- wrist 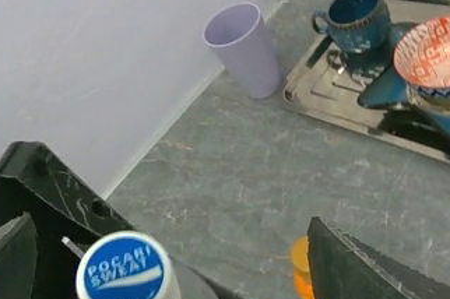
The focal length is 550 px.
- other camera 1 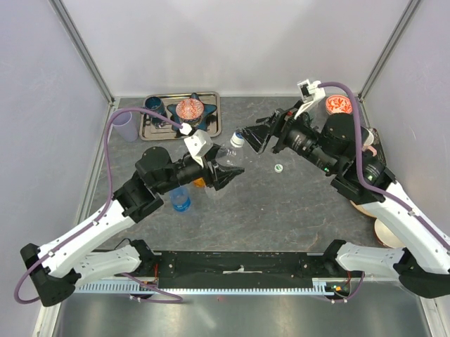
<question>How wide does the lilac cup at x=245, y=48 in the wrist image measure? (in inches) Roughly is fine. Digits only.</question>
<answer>3</answer>
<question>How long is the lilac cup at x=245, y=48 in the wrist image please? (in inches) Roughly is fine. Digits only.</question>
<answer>6</answer>
